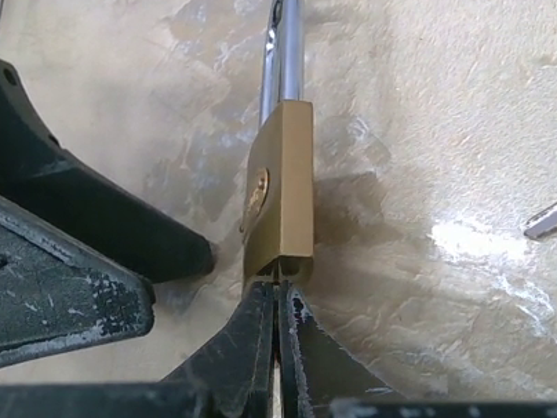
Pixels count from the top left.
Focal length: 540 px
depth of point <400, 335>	15.1 cm
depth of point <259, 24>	22.8 cm
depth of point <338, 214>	17.6 cm
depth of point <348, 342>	16.1 cm
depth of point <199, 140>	23.3 cm
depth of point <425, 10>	17.6 cm
